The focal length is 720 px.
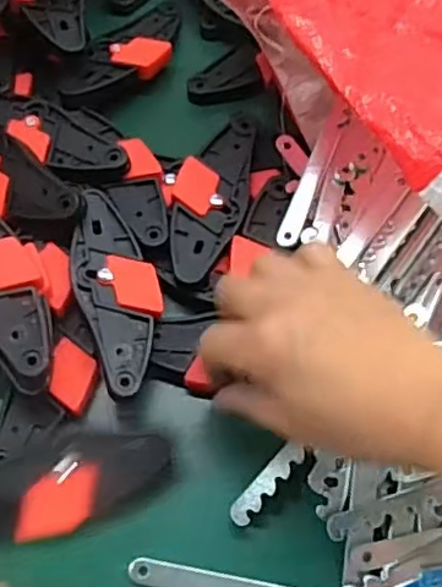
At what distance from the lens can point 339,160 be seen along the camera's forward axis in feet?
1.44

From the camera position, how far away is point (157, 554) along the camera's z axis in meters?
0.37

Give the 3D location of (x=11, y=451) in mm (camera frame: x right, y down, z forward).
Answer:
(-112, 85, 378)

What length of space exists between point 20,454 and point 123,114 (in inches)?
9.76

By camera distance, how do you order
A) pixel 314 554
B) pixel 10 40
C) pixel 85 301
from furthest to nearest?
1. pixel 10 40
2. pixel 85 301
3. pixel 314 554

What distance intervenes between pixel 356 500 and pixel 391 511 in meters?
0.02

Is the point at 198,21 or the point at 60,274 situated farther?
the point at 198,21

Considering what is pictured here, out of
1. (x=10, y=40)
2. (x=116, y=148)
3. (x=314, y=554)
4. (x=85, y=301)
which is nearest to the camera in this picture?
(x=314, y=554)

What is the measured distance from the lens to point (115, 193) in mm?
436

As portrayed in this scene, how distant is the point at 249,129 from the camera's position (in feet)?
1.52

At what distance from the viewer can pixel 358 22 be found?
418 millimetres

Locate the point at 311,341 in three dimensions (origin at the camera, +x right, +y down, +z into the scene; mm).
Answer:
(38, 20, 302)

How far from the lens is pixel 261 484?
1.205 feet

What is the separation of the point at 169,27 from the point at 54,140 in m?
0.13

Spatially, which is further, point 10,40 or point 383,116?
point 10,40

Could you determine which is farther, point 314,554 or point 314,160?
point 314,160

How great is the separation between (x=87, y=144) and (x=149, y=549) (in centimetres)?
24.1

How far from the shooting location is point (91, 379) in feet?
1.31

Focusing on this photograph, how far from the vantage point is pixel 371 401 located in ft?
0.94

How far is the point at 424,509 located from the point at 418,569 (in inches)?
1.16

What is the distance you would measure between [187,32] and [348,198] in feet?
0.64

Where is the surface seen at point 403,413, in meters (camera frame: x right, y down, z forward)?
(0.072, 0.048, 0.285)

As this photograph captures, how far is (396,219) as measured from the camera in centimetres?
41.7
